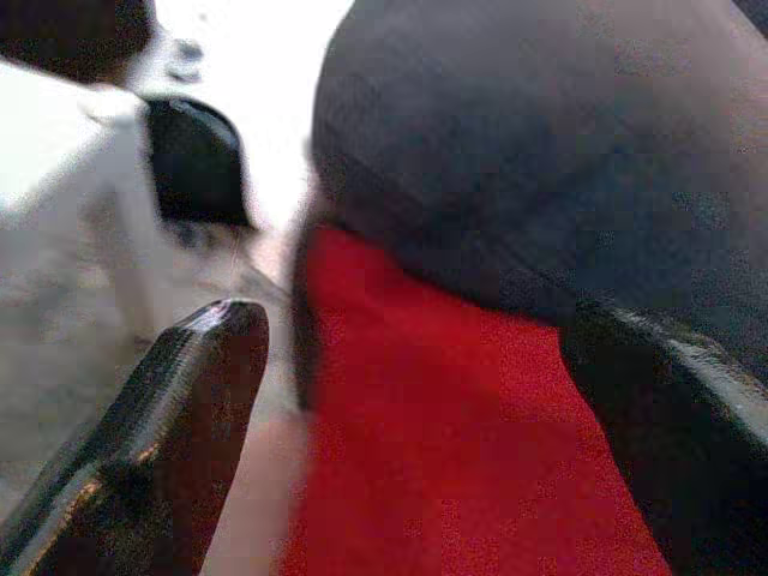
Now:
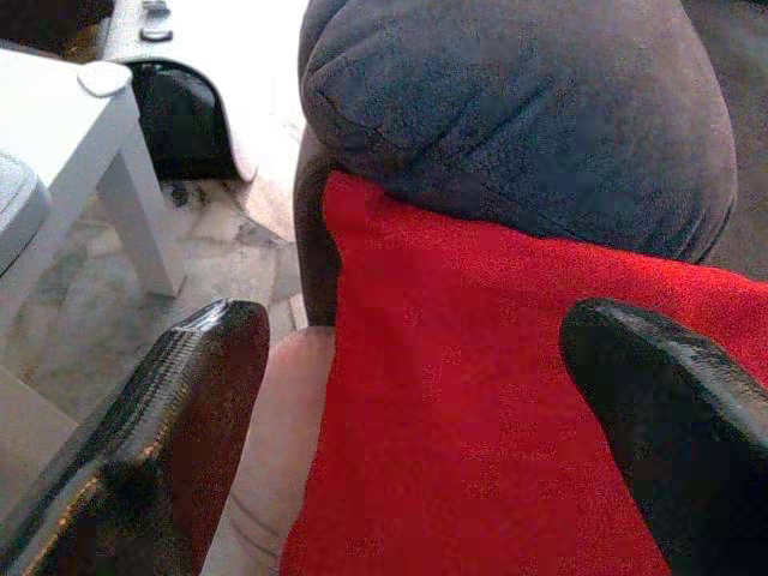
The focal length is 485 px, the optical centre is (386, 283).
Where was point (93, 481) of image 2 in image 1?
on the gripper
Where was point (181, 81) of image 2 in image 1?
[202, 120]
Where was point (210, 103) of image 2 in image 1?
[230, 147]
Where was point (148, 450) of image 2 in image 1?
on the gripper
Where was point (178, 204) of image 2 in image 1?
[184, 246]
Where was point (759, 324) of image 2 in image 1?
out of view
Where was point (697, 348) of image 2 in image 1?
on the gripper
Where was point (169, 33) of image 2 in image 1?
[198, 73]
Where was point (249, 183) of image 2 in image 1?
[259, 231]
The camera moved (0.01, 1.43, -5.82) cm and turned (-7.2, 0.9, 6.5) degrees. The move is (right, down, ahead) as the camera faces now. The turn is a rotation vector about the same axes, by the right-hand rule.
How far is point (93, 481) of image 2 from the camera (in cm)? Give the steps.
Same point in image 1: it moves with the camera, so can't triangulate
Depth by eye ≈ 5.3 cm
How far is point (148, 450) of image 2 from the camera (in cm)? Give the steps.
Same point in image 1: it moves with the camera, so can't triangulate
Depth by eye ≈ 5.7 cm
